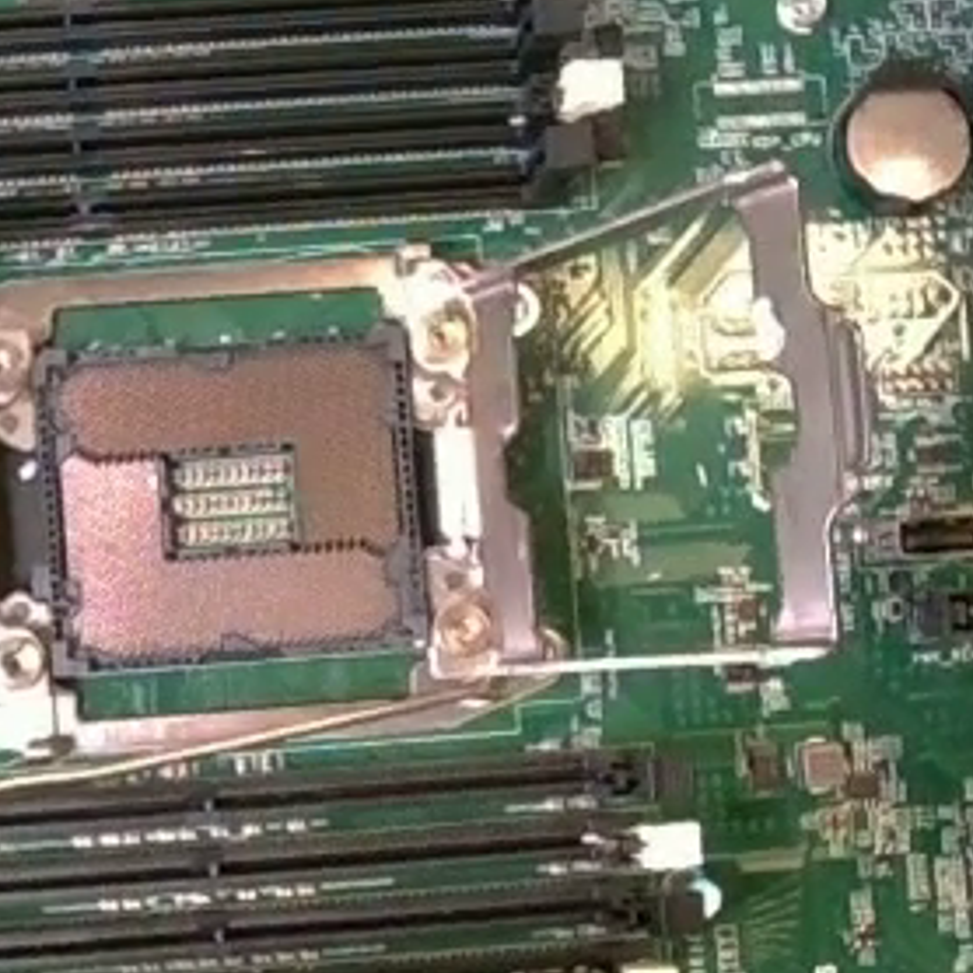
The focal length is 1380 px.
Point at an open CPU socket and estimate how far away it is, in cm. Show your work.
Position in the image: (232, 491)
Endpoints: (197, 270), (234, 734)
Apparent size = sqrt((234 - 197)^2 + (734 - 270)^2) = 465 px
Real size ≈ 7.5 cm
Depth = focal length * real size / apparent size = 1380 * 7.5 / 465 = 22.3 cm
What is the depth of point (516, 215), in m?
0.224
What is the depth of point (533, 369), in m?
0.223
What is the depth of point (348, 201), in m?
0.220
